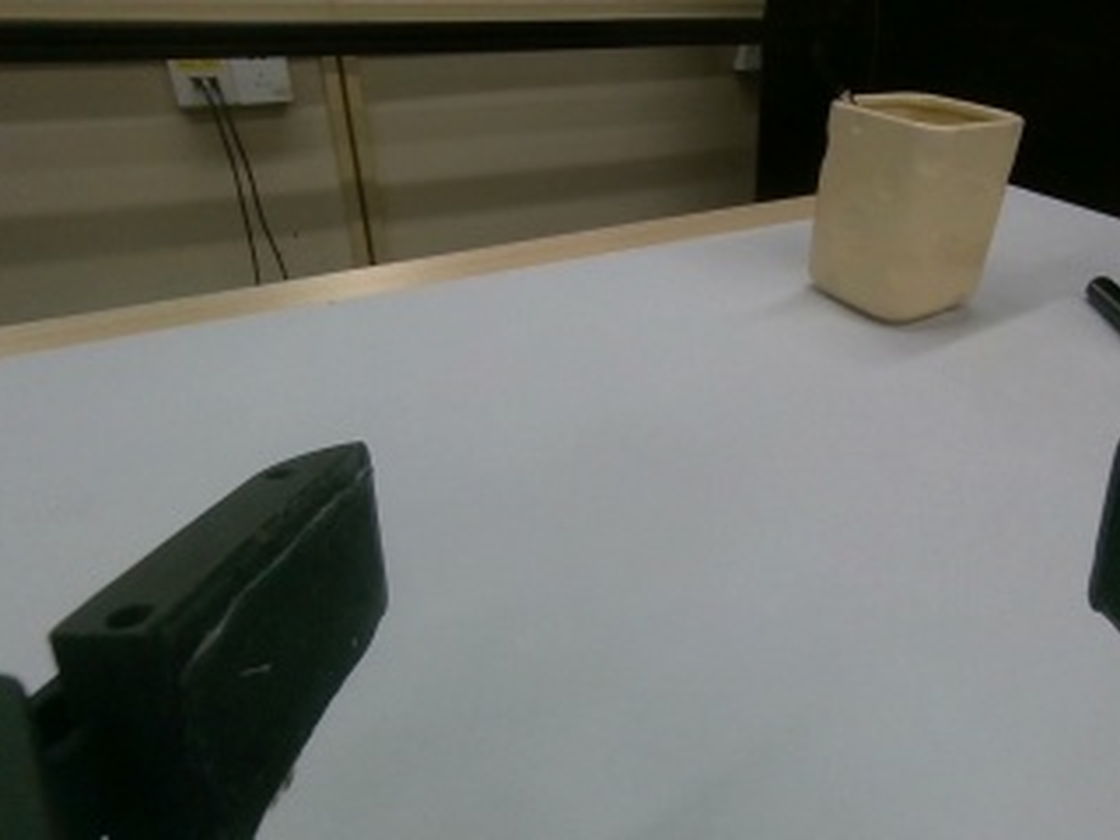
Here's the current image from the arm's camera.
Question: Sweeping your eyes across from the right edge, would the cup be seen before or after the midpoint? Answer in JSON.
Answer: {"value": "before"}

Question: On a centred gripper, which side is a bumper pad against the cup least needed, right or left? Answer in JSON.
Answer: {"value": "left"}

